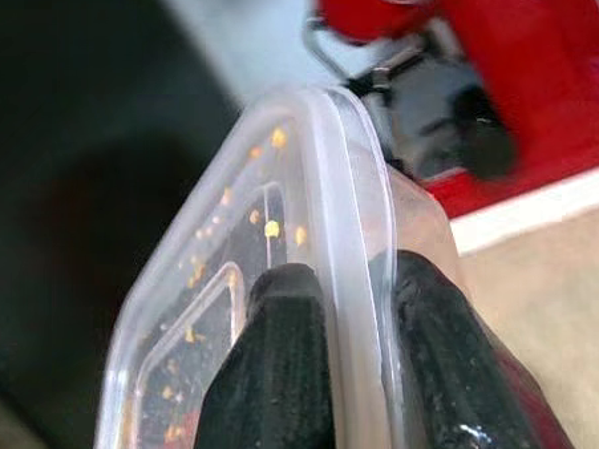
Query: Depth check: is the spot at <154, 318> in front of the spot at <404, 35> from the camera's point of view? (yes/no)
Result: Yes
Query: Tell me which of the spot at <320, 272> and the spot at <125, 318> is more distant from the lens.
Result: spot at <125, 318>
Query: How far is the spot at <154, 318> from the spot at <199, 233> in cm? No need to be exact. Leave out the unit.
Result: 5
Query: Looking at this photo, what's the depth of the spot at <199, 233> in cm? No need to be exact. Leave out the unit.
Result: 21
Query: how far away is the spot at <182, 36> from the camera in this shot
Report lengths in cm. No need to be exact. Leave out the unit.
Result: 88
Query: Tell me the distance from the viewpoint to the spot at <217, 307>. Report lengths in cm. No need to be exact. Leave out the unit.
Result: 20
